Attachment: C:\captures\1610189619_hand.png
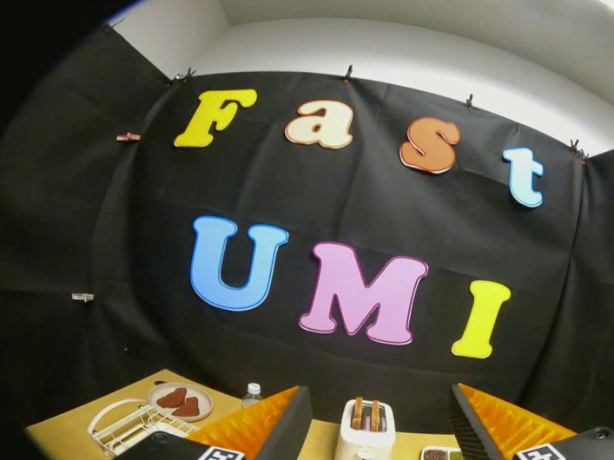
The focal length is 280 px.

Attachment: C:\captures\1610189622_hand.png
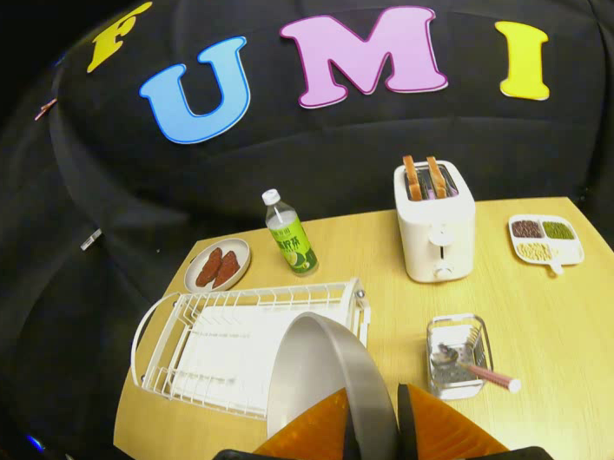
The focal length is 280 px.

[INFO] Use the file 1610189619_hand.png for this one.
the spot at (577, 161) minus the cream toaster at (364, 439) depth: 37.0 cm.
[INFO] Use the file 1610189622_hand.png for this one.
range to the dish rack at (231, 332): 49.4 cm.
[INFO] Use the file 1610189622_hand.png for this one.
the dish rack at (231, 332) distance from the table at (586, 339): 61.0 cm.
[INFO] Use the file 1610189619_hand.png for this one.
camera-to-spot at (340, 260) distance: 81.0 cm.
